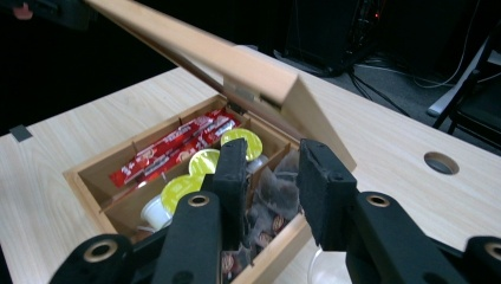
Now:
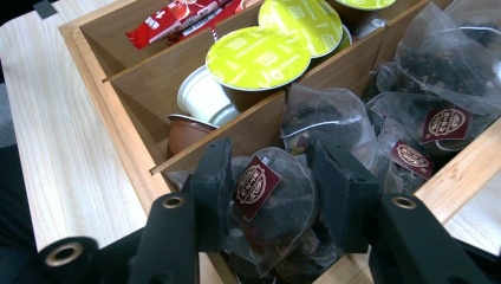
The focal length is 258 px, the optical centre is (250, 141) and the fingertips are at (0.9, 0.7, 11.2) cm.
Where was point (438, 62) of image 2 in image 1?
[274, 193]
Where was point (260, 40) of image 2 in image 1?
[189, 186]
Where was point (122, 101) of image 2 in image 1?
[111, 223]
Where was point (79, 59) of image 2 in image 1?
[81, 196]
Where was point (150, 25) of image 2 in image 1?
[125, 172]
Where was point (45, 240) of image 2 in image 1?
out of view
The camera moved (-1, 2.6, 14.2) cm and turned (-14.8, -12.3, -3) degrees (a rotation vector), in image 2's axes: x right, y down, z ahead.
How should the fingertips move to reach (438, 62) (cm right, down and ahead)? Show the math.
In image 1: (274, 193)
Lens distortion: small
With the camera's turn undone = (274, 193) rotated by (14.8, 12.3, 3) degrees = (330, 129)
Shift in x = 330 - 438 = -108 px
Pixels from centre = 330 - 250 = 80 px
Depth = (focal length * move right - pixels from centre * move ahead) / shift = (258 * (-1) - 80 * 14.2) / (-108) = (-258 - 1136) / (-108) = -1394 / (-108) = 12.9 cm
Right of the camera: about 9.5 cm
Down from the camera: about -4.1 cm
From the fingertips = (right, down, depth) - fingertips = (9.5, -4.1, 12.9) - (0.9, 0.7, 11.2) = (8.6, -4.8, 1.7) cm
Between the fingers? no
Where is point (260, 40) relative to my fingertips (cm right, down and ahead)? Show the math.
In image 1: (189, 186)
Lens distortion: small
With the camera's turn undone = (189, 186) rotated by (14.8, 12.3, 3) degrees = (246, 117)
Shift in y = 117 - 40 = 77 px
Pixels from centre = 117 - 141 = -24 px
Depth = (focal length * move down - pixels from centre * move ahead) / shift = (258 * 2.6 - (-24) * 14.2) / 77 = (670.8 - (-340.8)) / 77 = 1011.6 / 77 = 13.1 cm
Right of the camera = (x - centre x) * depth / focal length = (260 - 250) * 13.1 / 258 = 0.5 cm
Down from the camera = (y - centre y) * depth / focal length = (40 - 141) * 13.1 / 258 = -5.1 cm
From the fingertips = (right, down, depth) - fingertips = (0.5, -5.1, 13.1) - (0.9, 0.7, 11.2) = (-0.4, -5.8, 1.9) cm
Between the fingers? no
